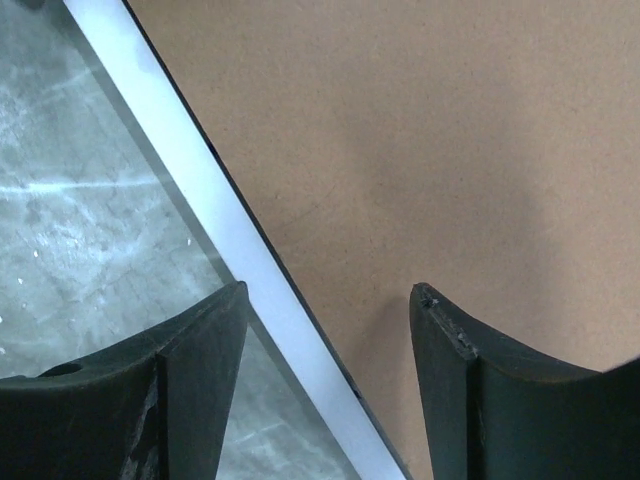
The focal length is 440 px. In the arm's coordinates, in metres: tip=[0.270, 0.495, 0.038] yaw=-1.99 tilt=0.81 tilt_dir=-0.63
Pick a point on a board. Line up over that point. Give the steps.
Board: pixel (474, 131)
Going straight down, the gripper lands at: (323, 286)
Offset right in the image ≈ 0.057 m
Offset up in the image ≈ 0.057 m
Image right, in the arm's axes = (cos(yaw), sin(yaw)) = (cos(-1.99), sin(-1.99)) = (-0.407, -0.913)
Image up, in the arm's axes = (-sin(yaw), cos(yaw)) = (0.913, -0.407)
Move = offset right × image right + offset up × image up = 0.057 × (-0.407, -0.913) + 0.057 × (0.913, -0.407) = (0.029, -0.075) m
New position = tip + move = (0.270, 0.495) + (0.029, -0.075) = (0.299, 0.420) m
Length of the move = √(0.029² + (-0.075)²) = 0.080 m
Lined up before the move (within 0.02 m)? 0.080 ≥ 0.02, so no
